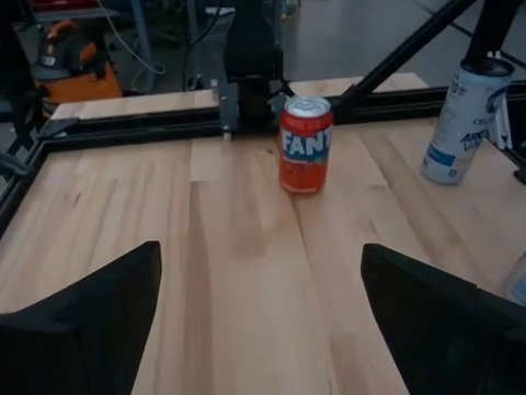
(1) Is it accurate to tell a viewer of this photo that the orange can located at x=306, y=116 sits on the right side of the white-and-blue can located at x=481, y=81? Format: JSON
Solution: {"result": "no"}
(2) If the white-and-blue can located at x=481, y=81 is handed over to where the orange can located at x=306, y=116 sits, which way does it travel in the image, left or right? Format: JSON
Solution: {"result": "left"}
